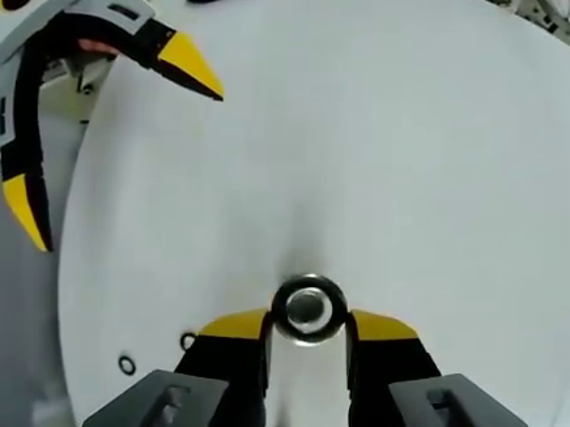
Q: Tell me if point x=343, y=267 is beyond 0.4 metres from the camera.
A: No.
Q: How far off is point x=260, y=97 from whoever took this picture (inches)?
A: 8.6 inches.
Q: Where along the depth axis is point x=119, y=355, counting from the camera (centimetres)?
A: 18.5 centimetres.
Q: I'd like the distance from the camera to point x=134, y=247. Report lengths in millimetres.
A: 201 millimetres.
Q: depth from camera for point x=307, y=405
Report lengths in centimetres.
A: 17.5 centimetres.
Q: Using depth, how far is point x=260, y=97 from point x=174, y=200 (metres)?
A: 0.111 metres.
